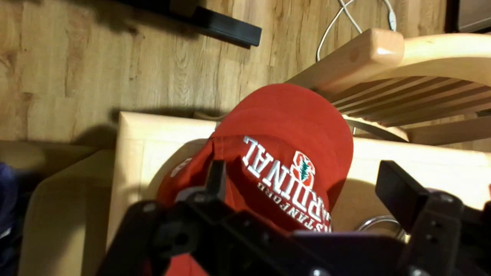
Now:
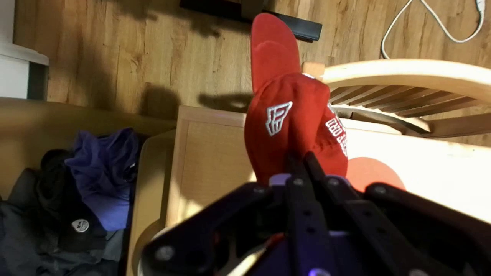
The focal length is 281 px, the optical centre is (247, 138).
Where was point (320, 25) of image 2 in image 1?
[259, 29]
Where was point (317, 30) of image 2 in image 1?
[257, 34]
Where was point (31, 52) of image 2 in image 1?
out of view
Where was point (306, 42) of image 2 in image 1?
[243, 48]
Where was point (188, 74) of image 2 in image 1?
[94, 81]
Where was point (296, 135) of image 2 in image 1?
moved
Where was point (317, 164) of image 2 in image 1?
on the gripper
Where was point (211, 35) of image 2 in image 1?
[125, 31]
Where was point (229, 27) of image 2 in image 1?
[151, 23]
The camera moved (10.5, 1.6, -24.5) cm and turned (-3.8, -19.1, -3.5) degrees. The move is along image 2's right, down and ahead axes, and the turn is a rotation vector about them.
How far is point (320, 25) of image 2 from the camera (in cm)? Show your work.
Same point in image 1: (259, 29)
Lens distortion: small
With the camera's turn undone = (259, 29) rotated by (3.8, 19.1, 3.5) degrees = (368, 1)
Shift in x = 368 - 320 = 48 px
Pixels from centre = 368 - 247 = 121 px
Depth = (focal length × move right - pixels from centre × move ahead) / shift = (281 × 10.5 - 121 × (-24.5)) / 48 = (2950.5 - (-2964.5)) / 48 = 5915 / 48 = 123.2 cm
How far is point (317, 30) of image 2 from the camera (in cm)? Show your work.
Same point in image 1: (257, 34)
Lens distortion: small
With the camera's turn undone = (257, 34) rotated by (3.8, 19.1, 3.5) degrees = (365, 7)
Shift in x = 365 - 317 = 48 px
Pixels from centre = 365 - 247 = 118 px
Depth = (focal length × move right - pixels from centre × move ahead) / shift = (281 × 10.5 - 118 × (-24.5)) / 48 = (2950.5 - (-2891)) / 48 = 5841.5 / 48 = 121.7 cm
